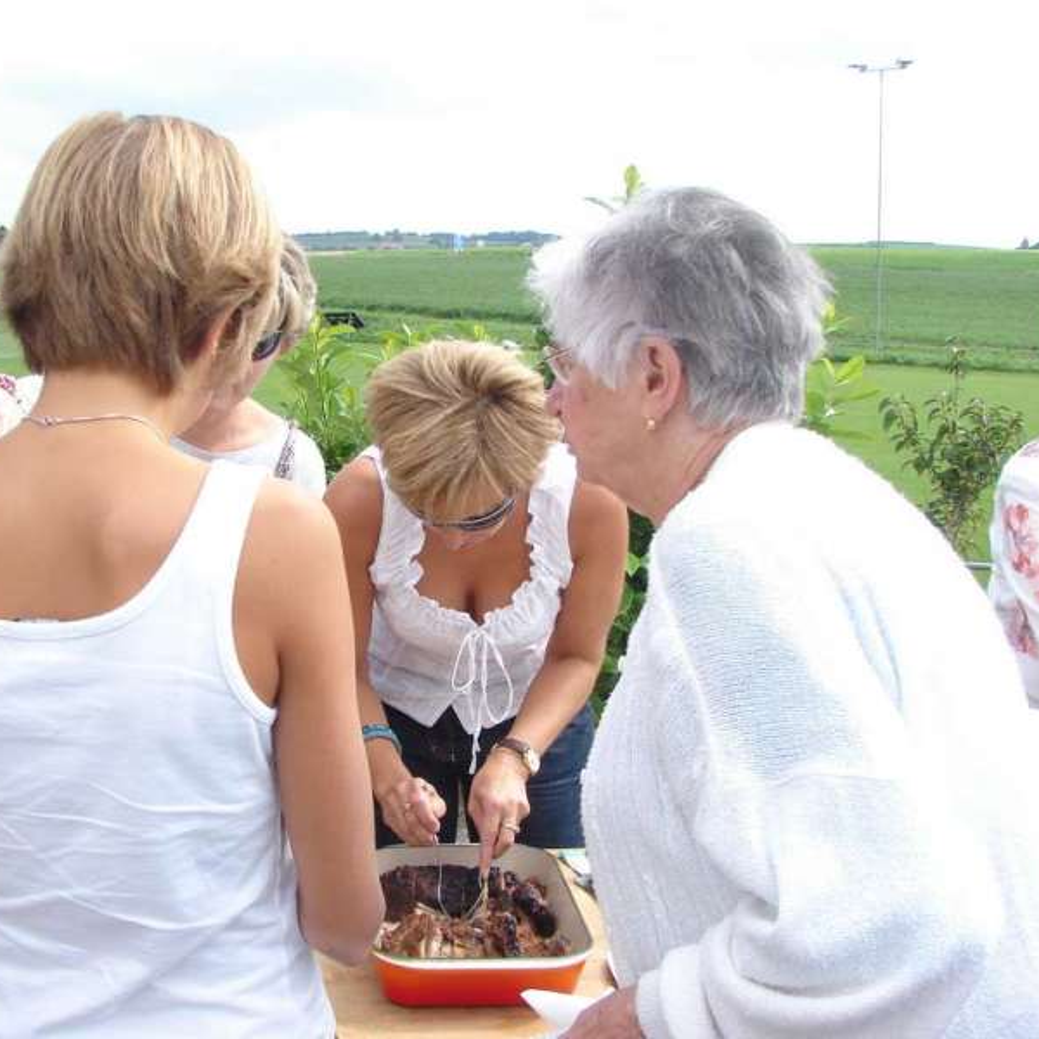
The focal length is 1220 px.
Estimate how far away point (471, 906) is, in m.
1.766
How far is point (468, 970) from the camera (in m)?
1.570
